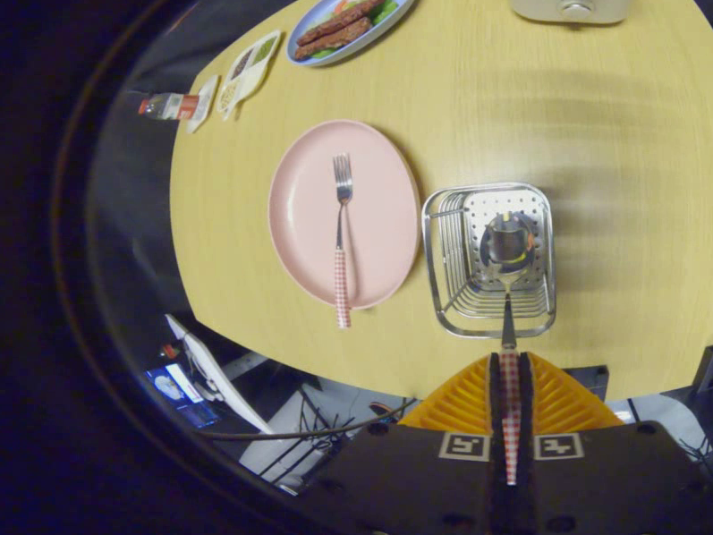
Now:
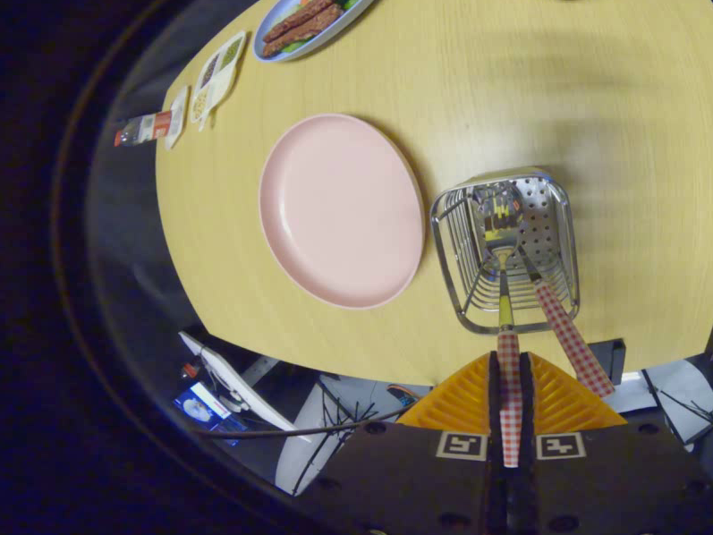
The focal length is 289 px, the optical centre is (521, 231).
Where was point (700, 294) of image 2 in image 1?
[689, 325]
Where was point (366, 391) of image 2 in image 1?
[346, 404]
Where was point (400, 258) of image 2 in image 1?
[393, 262]
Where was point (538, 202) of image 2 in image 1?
[530, 221]
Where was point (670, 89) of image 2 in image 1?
[666, 118]
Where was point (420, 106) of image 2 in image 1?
[430, 123]
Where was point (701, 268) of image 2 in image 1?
[691, 297]
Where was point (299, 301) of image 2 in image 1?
[291, 296]
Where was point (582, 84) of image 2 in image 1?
[582, 111]
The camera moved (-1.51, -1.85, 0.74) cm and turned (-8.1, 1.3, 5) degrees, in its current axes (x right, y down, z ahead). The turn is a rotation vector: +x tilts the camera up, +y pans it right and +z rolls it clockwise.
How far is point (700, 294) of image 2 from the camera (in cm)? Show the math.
Match in image 1: (689, 325)
Lens distortion: too large to triangulate
Estimated depth ≈ 27.0 cm
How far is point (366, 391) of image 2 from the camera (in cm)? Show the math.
Match in image 1: (346, 404)
Lens distortion: too large to triangulate
Estimated depth ≈ 129.2 cm
